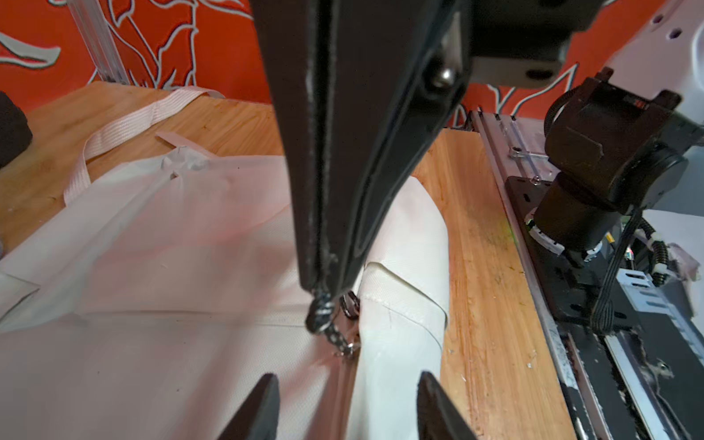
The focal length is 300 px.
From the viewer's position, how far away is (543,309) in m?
0.27

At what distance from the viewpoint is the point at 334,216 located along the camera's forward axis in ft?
0.24

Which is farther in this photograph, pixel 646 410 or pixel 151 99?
pixel 151 99

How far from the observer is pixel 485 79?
0.10m

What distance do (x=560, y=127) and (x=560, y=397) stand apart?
200mm

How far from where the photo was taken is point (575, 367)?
0.778 ft

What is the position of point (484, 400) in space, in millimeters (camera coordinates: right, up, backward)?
(92, -118, -212)

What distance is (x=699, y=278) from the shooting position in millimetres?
299

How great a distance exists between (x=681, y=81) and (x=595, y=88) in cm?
4.8

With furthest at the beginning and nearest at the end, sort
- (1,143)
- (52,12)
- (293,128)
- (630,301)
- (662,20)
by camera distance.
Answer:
(52,12) → (1,143) → (630,301) → (662,20) → (293,128)

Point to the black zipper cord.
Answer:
(321,314)

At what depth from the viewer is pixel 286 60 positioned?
64 mm

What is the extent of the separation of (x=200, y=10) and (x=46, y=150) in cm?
32.9

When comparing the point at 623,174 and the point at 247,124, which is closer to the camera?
the point at 623,174

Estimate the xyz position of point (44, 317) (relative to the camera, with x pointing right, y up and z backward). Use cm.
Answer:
(-23.0, -6.8, -21.8)

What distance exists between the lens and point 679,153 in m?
0.22

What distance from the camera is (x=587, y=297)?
27.3 cm

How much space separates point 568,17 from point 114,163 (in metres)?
0.47
